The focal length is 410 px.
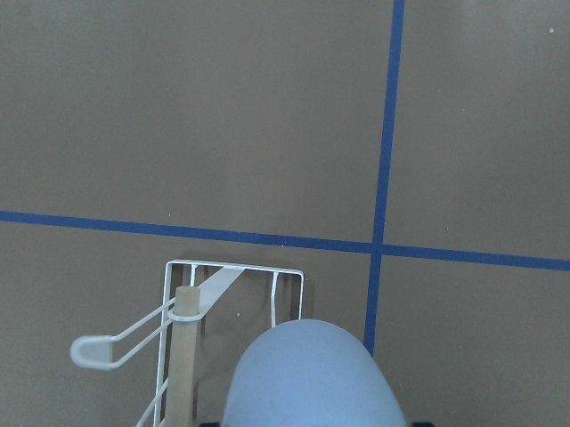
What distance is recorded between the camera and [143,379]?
0.412 m

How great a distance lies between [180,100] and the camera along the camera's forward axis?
0.402 m

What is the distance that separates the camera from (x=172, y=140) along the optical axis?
1.326 feet

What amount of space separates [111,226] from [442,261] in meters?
0.322

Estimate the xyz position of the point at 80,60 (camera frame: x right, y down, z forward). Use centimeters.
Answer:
(-20.3, -15.4, 40.9)

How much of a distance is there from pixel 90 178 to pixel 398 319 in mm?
331

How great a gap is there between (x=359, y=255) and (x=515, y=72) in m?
0.222

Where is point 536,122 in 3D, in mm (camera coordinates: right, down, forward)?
(231, -86, 379)

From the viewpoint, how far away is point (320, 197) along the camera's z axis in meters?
0.395

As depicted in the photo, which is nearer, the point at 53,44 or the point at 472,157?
the point at 472,157

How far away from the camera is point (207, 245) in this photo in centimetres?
40.4

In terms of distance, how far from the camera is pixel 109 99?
1.337ft

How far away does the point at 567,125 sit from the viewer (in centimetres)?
37.7

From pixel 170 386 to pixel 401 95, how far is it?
31.2 cm

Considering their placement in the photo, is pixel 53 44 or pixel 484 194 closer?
pixel 484 194

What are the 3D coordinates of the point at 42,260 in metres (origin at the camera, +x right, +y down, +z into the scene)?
(-0.245, 0.046, 0.417)

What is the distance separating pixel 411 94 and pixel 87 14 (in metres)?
0.326

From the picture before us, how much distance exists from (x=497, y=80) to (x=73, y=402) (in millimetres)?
519

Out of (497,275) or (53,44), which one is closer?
(497,275)

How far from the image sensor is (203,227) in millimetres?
404

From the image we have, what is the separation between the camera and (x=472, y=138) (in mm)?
384
